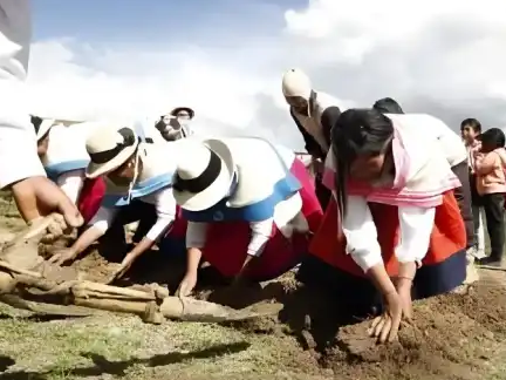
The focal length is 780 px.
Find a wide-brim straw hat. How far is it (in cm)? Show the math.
Position in the image: (202, 174)
Edge pixels: (191, 211), (213, 138)
Size in the image = √((213 - 191)² + (211 - 138)²) = 76 px
Real size ≈ 29.9 cm
Distance = focal length × real size / size in the image = 780 × 29.9 / 76 = 306.9 cm
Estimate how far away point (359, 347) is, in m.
1.913
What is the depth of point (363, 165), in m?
2.036
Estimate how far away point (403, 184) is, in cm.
214.7
